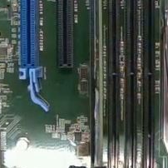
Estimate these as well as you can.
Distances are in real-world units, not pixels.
Prompt: how far away is the spot at (124,87) from the spot at (119,9)
Round it. Spell it out.
Response: five centimetres

Prompt: Distance of the spot at (124,52) from the lens? Round it. Spell it out.
Response: nineteen centimetres

Prompt: What's the as-the-crow-flies distance from the spot at (120,24) to the ram located at (96,44)? Round it. Spell it out.
Response: two centimetres

Prompt: What depth does the camera see the spot at (124,87) at? Round it. Spell it out.
Response: nineteen centimetres

